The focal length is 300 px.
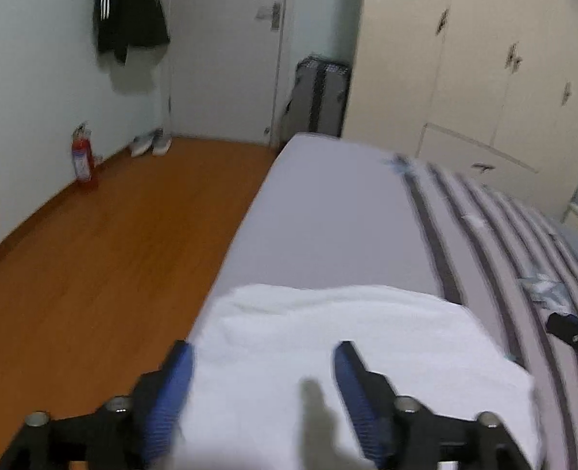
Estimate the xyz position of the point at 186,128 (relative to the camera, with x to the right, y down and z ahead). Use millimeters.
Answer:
(-801, -877, 2189)

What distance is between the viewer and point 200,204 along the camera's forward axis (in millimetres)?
1484

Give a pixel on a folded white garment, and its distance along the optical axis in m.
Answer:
(320, 360), 0.173 m

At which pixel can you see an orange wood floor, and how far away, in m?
(78, 265), 1.015 m

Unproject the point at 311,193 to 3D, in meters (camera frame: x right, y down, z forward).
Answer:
(0.039, -0.072, 0.509)

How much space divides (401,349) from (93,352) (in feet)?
3.054

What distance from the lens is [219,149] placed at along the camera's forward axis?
213.3 centimetres

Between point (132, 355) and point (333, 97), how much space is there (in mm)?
1500

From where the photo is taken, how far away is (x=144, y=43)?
1434 millimetres

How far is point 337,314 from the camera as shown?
20.3 centimetres

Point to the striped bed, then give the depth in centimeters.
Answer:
(334, 221), 44.4 centimeters

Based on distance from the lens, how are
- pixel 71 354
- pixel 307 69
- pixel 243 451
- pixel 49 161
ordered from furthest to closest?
1. pixel 307 69
2. pixel 49 161
3. pixel 71 354
4. pixel 243 451

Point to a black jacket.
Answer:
(127, 4)

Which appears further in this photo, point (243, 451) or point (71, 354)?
point (71, 354)

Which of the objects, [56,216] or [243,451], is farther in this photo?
[56,216]

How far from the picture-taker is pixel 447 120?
1.264 m

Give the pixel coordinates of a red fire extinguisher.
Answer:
(81,158)

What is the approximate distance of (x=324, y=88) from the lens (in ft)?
4.814

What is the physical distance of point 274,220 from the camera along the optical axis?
42.2cm

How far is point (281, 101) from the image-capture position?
1.970 m

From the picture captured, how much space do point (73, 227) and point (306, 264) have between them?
1.380 metres

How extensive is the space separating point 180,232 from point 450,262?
1131 mm
